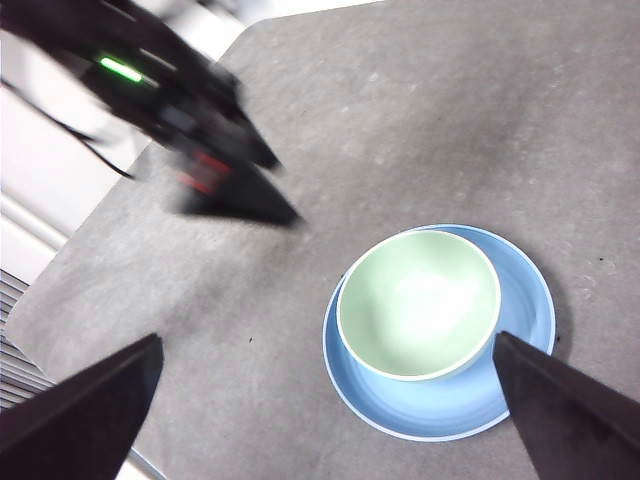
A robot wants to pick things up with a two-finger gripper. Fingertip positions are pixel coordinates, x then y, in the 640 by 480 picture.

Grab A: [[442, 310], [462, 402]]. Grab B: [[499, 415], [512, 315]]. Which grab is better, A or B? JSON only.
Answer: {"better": "A", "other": "finger_hits_object"}

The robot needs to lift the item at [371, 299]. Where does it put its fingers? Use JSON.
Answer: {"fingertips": [[344, 357], [413, 318]]}

